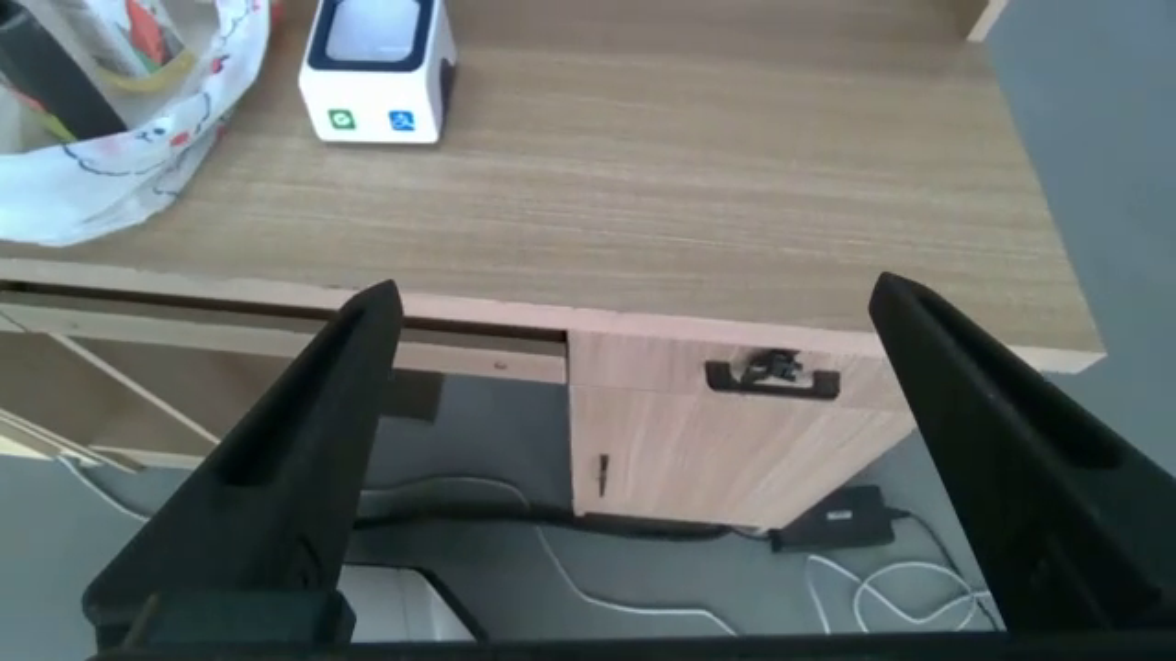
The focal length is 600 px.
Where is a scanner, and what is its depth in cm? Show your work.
Position in the image: (377, 67)
Edge pixels: (300, 72), (452, 72)
Size in the image = 452 − 300 = 152 px
Physical size ≈ 11.2 cm
Distance from the camera = focal length × physical size ÷ size in the image = 600 × 11.2 ÷ 152 = 44.2 cm
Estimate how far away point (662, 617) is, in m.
0.940
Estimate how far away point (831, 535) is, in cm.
99.7
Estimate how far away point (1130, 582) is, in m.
0.064
